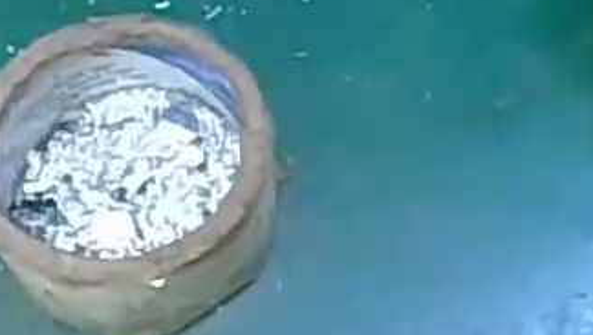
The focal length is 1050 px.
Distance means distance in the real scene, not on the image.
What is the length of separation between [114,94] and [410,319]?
0.119 meters

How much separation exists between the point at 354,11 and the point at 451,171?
2.74 inches

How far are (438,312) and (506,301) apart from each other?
0.82 inches

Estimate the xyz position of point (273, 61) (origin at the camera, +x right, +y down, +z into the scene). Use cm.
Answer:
(-0.8, -3.6, 35.7)

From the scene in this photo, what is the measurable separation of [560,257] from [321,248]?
7.3 centimetres

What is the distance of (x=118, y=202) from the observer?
0.324 meters

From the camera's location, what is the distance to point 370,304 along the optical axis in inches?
12.48

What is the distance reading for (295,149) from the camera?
1.117ft

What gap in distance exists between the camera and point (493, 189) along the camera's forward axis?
1.093ft

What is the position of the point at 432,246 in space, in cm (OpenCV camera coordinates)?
(4.2, 2.4, 32.5)

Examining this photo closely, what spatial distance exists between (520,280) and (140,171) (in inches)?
4.77

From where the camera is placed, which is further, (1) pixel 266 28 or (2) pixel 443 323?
(1) pixel 266 28

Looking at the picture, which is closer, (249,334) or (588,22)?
(249,334)

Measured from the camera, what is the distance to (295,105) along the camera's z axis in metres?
0.349

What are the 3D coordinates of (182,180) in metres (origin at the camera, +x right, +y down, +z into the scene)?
(-0.035, 0.004, 0.327)

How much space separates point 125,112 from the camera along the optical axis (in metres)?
0.338

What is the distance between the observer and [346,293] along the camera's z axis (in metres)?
0.319

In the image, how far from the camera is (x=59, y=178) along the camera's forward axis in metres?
0.330

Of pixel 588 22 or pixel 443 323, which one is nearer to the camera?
pixel 443 323

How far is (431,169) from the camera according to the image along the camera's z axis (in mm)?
336
